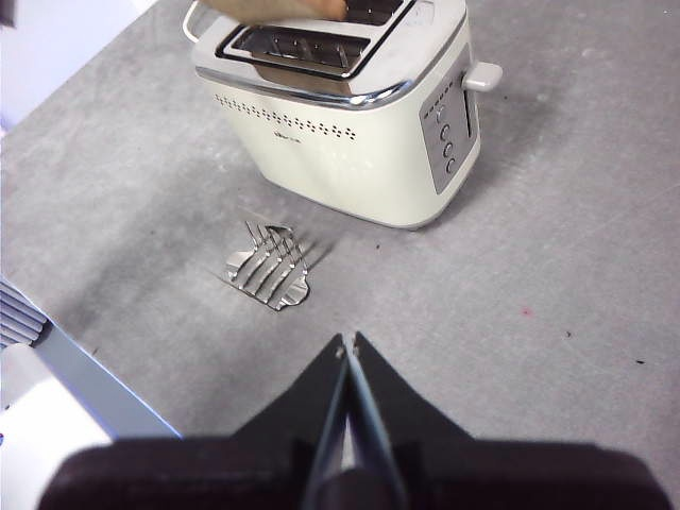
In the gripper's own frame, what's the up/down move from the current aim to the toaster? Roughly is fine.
Target offset 41 mm up.
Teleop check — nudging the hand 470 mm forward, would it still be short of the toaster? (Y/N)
N
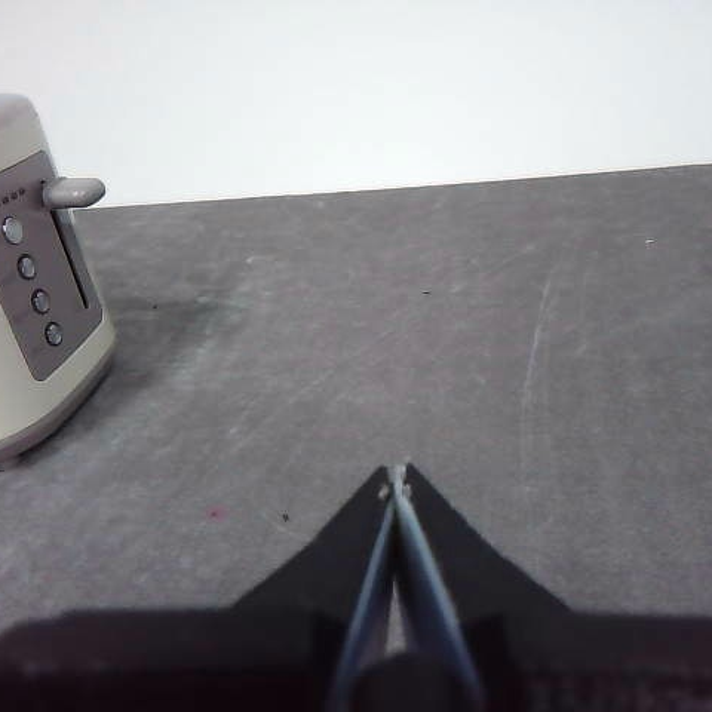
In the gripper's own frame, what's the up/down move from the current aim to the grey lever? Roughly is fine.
Target offset 21 mm up.
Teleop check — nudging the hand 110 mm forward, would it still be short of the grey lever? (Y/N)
Y
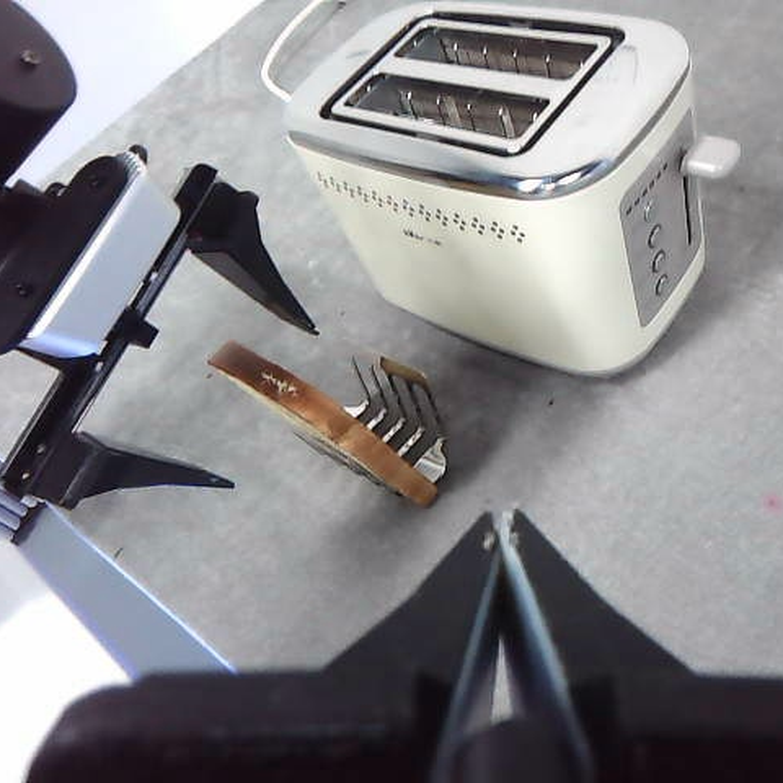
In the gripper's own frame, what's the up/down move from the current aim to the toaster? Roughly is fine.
Target offset 45 mm up.
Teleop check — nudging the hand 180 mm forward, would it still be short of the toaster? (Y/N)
Y
